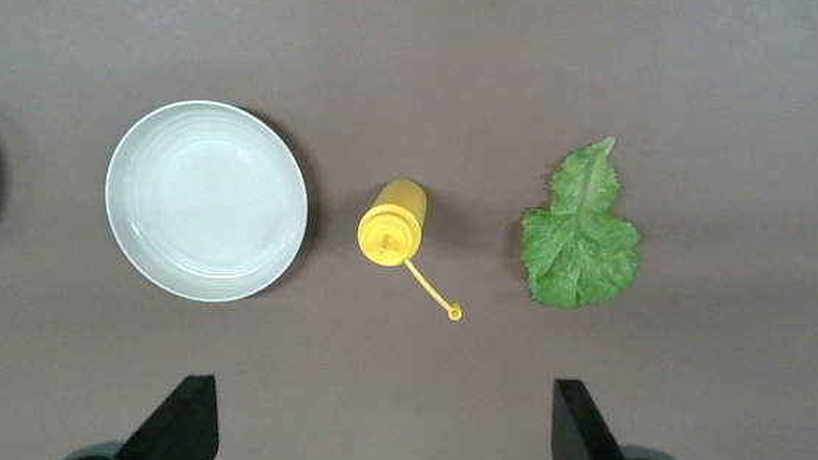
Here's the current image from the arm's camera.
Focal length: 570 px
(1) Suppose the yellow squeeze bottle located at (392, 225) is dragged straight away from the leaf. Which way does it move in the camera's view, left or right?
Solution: left
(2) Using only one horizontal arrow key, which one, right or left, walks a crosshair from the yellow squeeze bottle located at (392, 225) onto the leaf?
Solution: right
